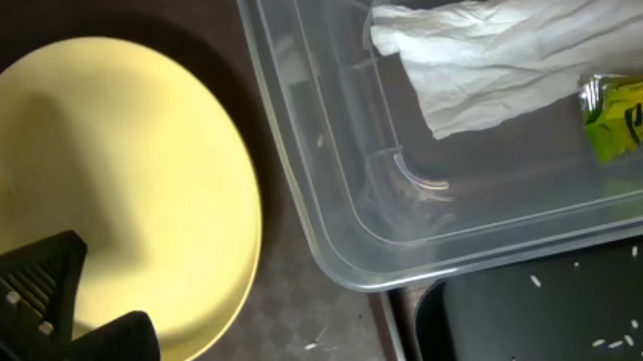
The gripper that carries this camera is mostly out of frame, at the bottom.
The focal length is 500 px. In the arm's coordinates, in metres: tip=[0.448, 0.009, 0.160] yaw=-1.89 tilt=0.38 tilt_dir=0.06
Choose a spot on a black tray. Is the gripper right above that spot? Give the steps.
Black tray: at (491, 318)
Spot straight below the gripper: (428, 271)
Error right in the picture ≈ 0.024 m
Error up in the picture ≈ -0.051 m
Picture right, in the arm's axes = (cos(yaw), sin(yaw)) = (cos(-1.89), sin(-1.89)) = (-0.314, -0.949)
Picture up, in the arm's axes = (-sin(yaw), cos(yaw)) = (0.949, -0.314)
Move = error right × picture right + error up × picture up = 0.024 × (-0.314, -0.949) + (-0.051) × (0.949, -0.314) = (-0.056, -0.007) m
Target = tip + move = (0.448, 0.009) + (-0.056, -0.007) = (0.392, 0.002) m
Distance to move = √((-0.056)² + (-0.007)²) = 0.056 m
Lined up (within 0.02 m)? 0.056 ≥ 0.02, so no
